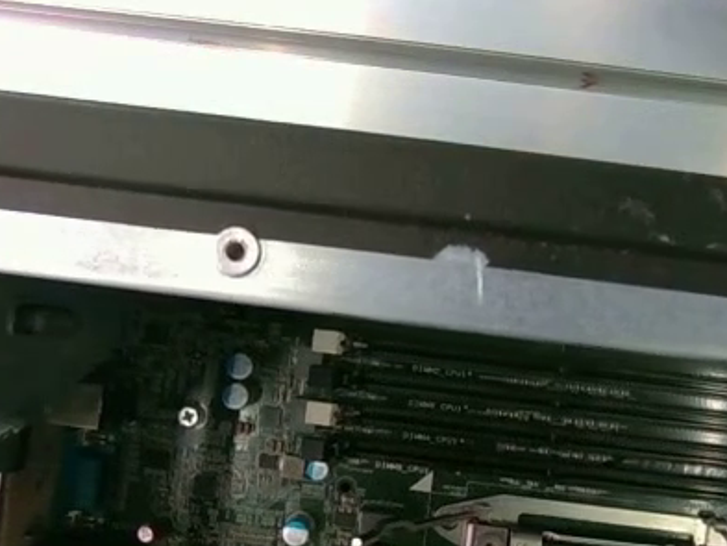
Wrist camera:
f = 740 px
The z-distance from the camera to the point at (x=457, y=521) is 214 millimetres.
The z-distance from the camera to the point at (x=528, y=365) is 217 millimetres.
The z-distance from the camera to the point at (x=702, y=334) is 71 millimetres.
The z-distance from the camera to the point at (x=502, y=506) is 213 millimetres.
